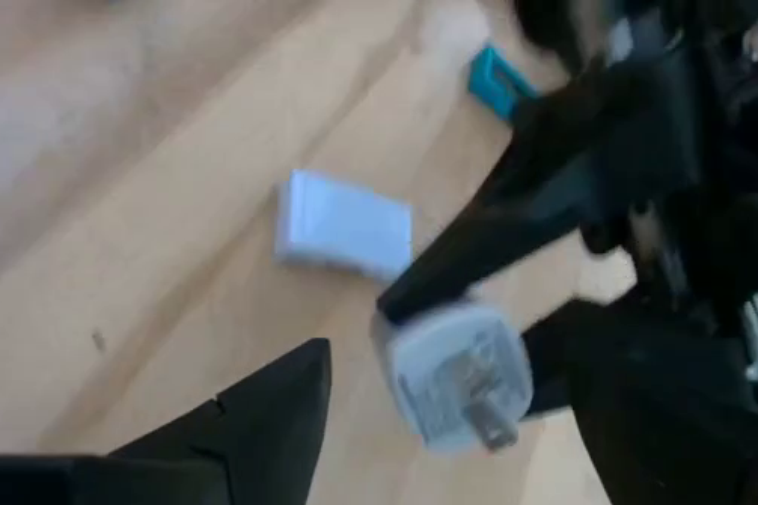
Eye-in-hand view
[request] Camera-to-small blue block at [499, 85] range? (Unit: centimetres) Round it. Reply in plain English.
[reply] I'd estimate 33 cm.
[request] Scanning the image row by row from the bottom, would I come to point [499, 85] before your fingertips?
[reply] No.
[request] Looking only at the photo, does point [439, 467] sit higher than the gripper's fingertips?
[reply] No.
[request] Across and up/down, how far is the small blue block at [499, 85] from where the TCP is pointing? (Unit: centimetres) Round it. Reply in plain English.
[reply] Needs 6 cm right and 6 cm up to point at the small blue block at [499, 85].
